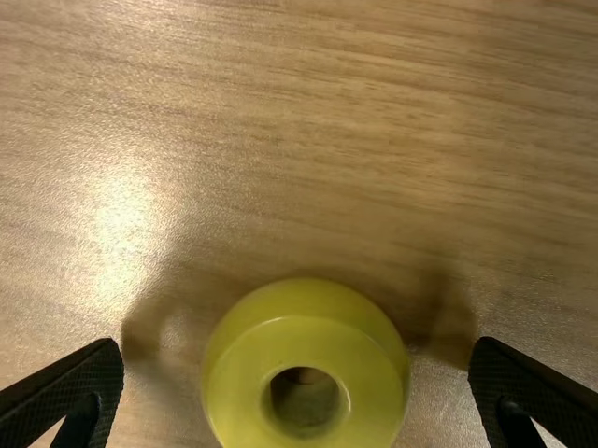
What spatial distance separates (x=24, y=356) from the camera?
0.329 feet

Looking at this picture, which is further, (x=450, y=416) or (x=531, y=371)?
(x=450, y=416)

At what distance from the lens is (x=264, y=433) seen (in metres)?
0.080

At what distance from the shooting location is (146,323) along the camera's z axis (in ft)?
0.318

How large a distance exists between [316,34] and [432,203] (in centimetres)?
4.8

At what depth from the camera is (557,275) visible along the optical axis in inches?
3.59

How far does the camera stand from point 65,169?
0.089m

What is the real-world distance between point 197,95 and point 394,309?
7.2cm

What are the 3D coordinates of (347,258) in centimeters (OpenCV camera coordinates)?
(1.4, 0.8, 9.2)

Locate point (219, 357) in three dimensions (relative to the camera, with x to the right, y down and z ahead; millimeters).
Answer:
(-16, 28, 77)

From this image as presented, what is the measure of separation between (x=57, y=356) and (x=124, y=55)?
0.082m

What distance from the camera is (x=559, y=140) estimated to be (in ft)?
0.277

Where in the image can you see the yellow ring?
(306,373)

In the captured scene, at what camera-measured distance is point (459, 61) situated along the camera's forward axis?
3.20 inches

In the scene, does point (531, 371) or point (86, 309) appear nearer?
point (531, 371)

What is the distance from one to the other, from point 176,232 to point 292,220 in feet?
0.097

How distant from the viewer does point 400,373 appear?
0.078 meters
